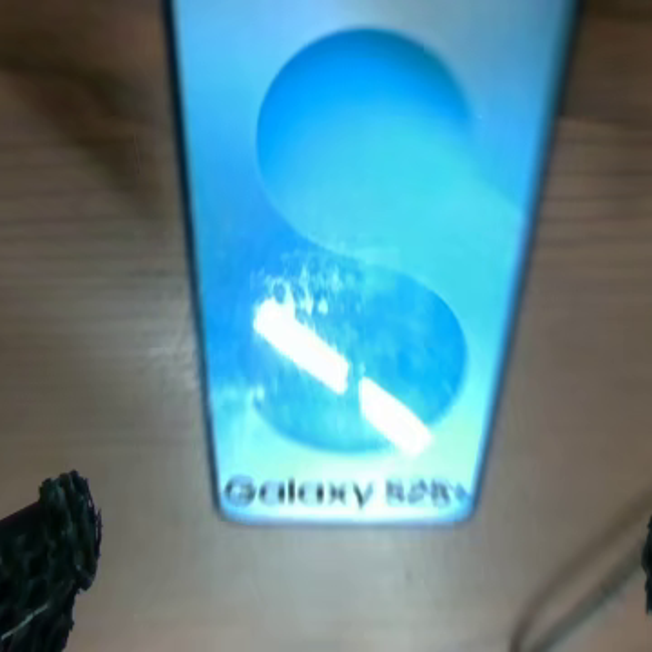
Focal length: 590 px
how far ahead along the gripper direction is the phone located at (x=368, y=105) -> 4.7 cm ahead.
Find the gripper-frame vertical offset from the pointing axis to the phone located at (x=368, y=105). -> It's 6.1 cm up in the gripper's frame.
